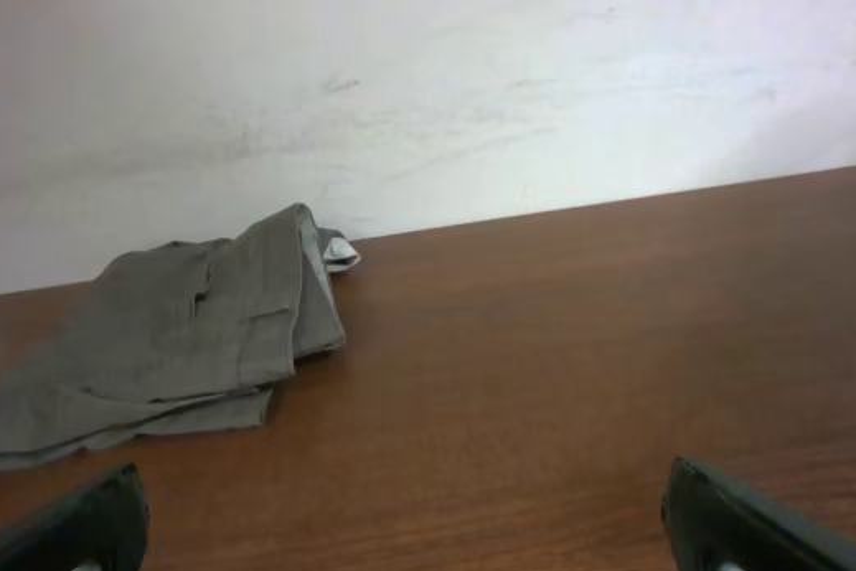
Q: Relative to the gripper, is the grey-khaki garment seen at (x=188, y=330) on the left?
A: yep
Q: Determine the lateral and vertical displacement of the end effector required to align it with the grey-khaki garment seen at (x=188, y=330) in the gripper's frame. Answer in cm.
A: Move 17.3cm to the left and 13.6cm down.
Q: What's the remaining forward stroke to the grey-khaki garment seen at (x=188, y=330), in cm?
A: Around 29.5cm to go.
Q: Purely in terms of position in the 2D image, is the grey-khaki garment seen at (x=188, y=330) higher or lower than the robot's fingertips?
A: The grey-khaki garment seen at (x=188, y=330) is higher in the 2D image.
